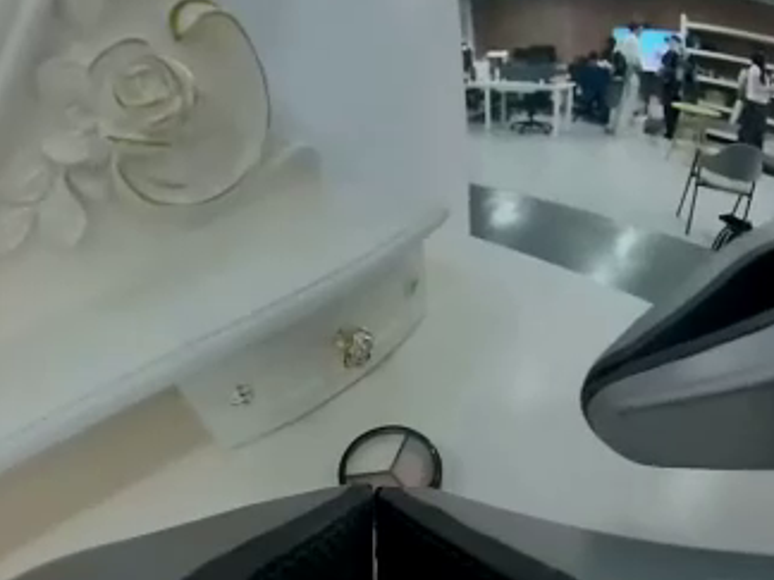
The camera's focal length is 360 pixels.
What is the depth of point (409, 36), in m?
0.342
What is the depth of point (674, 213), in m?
2.158
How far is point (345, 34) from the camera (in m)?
0.287
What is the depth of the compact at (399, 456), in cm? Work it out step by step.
True size ≈ 4.9 cm
Edges: (346, 453), (441, 459)
Apparent size = √((441 − 346)² + (459 − 453)²) = 95 px
Distance from the camera = focal length × true size / apparent size = 360 × 4.9 / 95 = 18.6 cm
